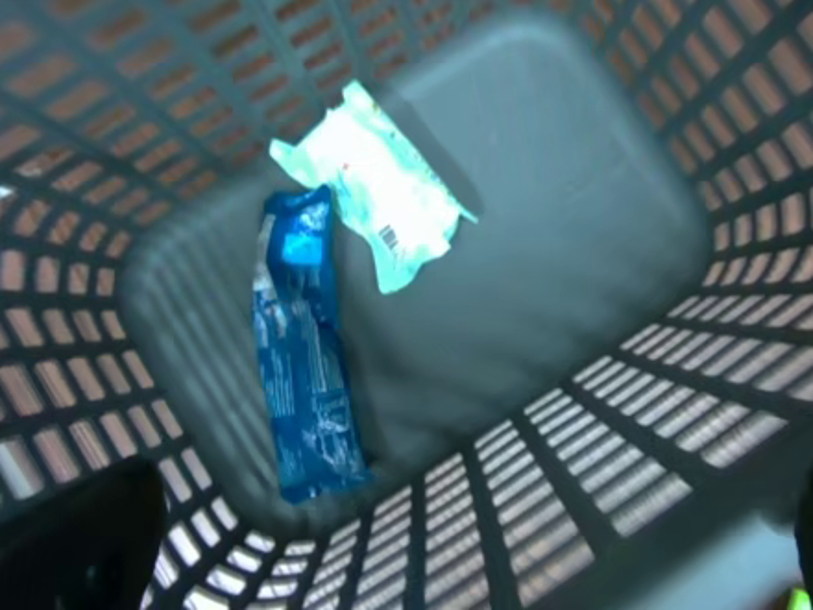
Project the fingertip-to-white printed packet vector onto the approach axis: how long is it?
around 30.1 cm
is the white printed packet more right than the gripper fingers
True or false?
false
